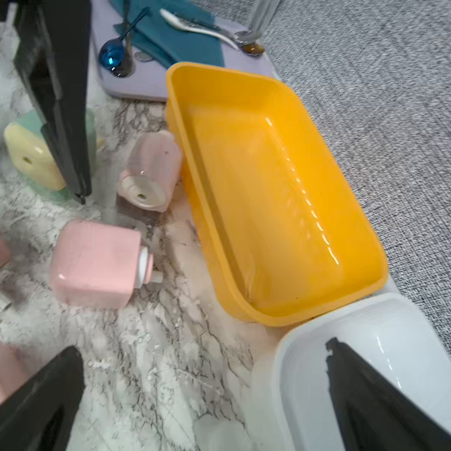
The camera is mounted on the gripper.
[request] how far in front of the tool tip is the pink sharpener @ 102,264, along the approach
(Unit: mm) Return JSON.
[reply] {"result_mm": 101}
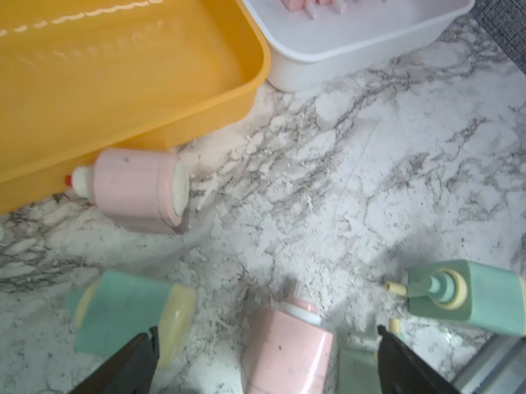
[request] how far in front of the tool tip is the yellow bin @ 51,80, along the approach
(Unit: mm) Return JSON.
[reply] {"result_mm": 246}
